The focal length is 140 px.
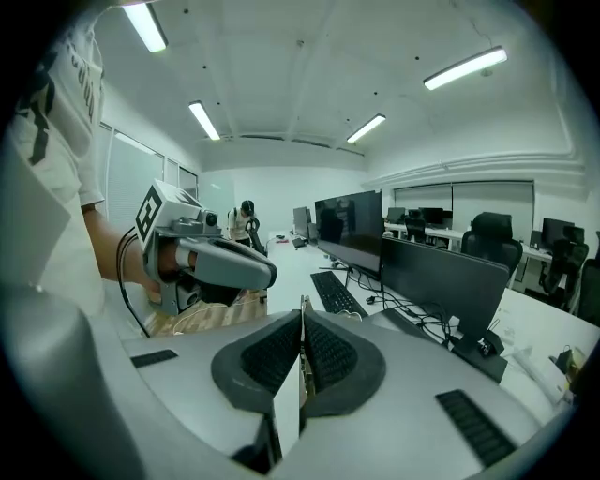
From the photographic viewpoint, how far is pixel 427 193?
9.421 ft

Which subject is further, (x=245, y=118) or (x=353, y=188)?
(x=353, y=188)

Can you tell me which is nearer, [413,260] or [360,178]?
[413,260]

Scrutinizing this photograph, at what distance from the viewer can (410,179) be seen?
9.831ft

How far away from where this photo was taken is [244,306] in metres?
1.707

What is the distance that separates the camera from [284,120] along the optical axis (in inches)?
115.11

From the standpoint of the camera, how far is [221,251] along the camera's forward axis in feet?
0.416

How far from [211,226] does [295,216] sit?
1.841 metres

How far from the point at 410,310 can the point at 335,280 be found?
39.5cm

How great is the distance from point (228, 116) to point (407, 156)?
4375 millimetres

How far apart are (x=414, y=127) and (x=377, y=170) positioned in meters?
1.710

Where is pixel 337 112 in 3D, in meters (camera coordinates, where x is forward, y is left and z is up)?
(2.556, -0.782, 2.962)

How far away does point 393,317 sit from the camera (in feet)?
1.357

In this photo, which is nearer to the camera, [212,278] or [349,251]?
[212,278]

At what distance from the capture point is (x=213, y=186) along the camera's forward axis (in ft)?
10.605

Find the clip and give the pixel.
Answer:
(304, 349)

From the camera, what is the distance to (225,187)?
3.333m

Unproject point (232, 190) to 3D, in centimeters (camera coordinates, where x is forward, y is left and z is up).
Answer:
(339.3, 184.1, 130.8)
